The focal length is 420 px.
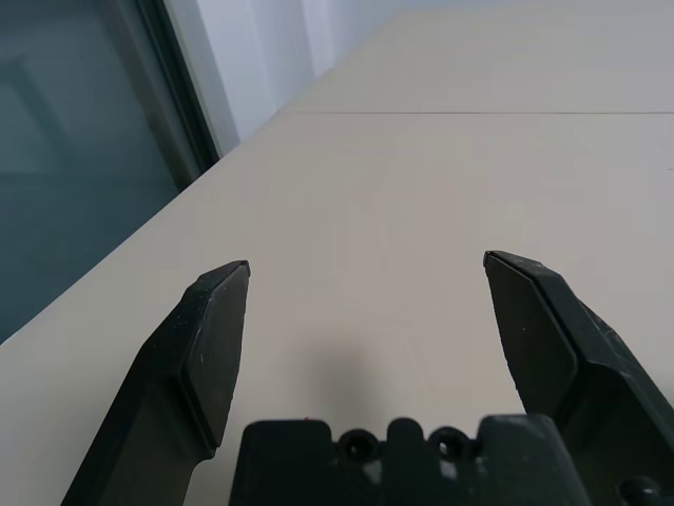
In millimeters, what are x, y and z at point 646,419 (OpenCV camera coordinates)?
(50, 27, 67)

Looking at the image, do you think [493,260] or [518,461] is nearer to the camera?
[518,461]

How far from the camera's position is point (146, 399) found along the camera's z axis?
0.240 feet

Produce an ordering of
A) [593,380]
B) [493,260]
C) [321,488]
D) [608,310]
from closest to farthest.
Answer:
[321,488] → [593,380] → [493,260] → [608,310]

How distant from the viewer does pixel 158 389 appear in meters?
0.08

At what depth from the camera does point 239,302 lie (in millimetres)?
114

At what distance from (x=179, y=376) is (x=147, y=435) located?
11 millimetres

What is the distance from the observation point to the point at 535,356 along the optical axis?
0.09m

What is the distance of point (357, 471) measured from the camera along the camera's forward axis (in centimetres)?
5.7

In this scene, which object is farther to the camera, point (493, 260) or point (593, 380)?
point (493, 260)

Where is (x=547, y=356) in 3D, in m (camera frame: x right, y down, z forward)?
(0.044, 0.022, 0.087)

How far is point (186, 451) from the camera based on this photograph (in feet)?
0.28

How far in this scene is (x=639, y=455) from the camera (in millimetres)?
69

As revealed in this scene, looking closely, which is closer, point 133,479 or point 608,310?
point 133,479

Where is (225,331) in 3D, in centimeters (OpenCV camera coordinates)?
(-2.7, 1.9, 10.1)

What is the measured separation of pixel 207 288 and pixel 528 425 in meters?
0.07

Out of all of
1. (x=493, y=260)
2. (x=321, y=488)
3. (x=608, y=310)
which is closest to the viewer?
(x=321, y=488)

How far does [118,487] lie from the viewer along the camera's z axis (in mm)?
64

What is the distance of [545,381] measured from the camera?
0.09m

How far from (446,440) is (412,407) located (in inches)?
4.73
